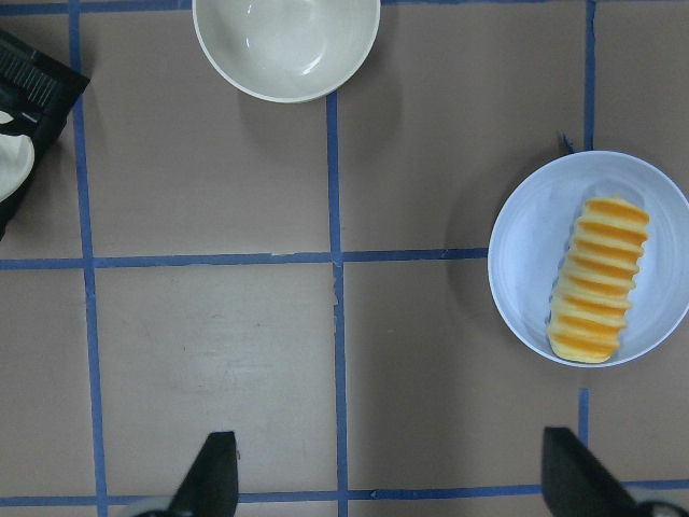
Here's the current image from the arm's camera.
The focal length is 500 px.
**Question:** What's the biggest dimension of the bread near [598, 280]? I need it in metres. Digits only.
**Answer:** 0.152

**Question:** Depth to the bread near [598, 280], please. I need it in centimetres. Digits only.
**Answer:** 44.1

